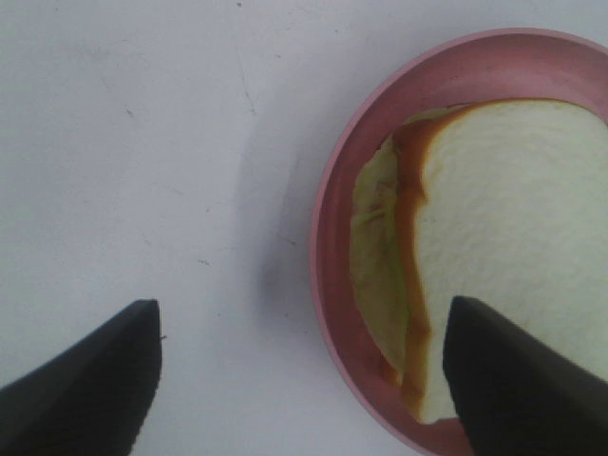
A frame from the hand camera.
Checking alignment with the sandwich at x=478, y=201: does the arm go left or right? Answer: Right
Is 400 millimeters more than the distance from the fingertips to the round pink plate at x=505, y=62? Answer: Yep
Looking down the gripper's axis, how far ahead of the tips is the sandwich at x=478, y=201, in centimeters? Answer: 8.4 centimeters
